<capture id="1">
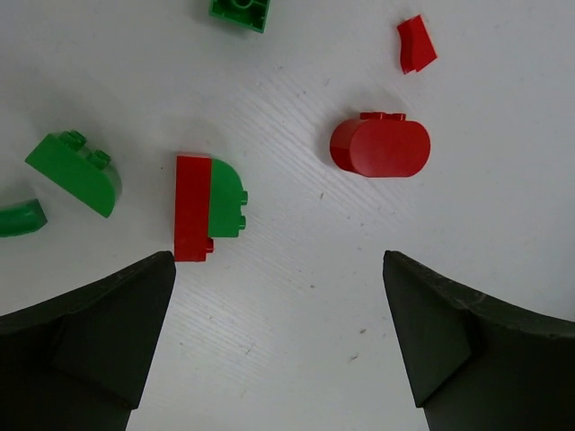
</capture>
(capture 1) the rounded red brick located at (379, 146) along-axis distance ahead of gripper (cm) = 10
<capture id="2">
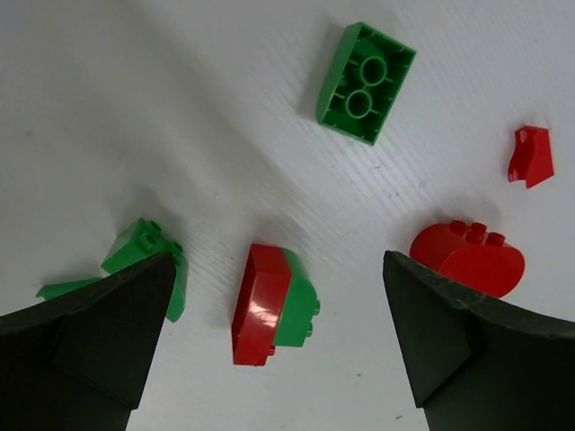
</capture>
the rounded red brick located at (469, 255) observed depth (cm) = 21
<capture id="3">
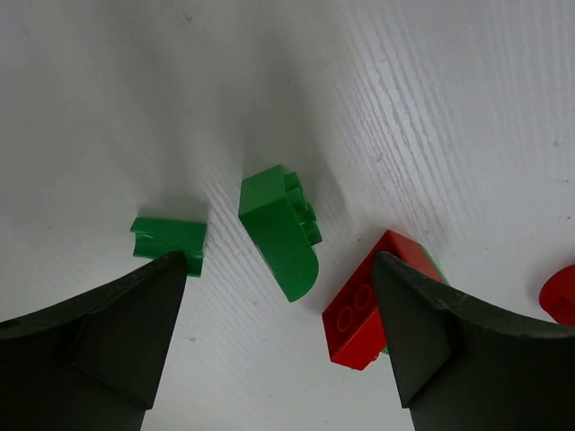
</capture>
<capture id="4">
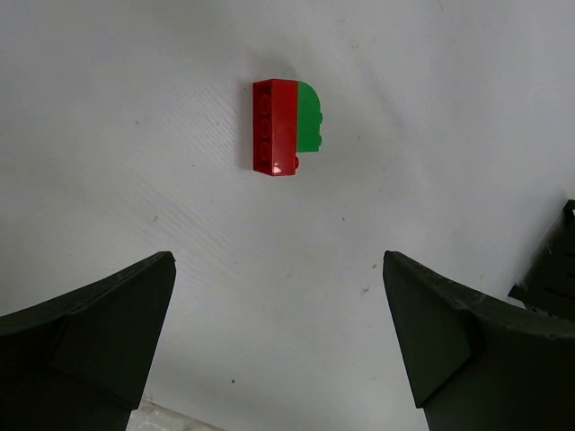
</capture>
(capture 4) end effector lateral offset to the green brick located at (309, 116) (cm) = right by 2
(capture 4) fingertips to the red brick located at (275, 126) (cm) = 11
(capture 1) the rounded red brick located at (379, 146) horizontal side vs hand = right
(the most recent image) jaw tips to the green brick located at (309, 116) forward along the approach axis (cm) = 13
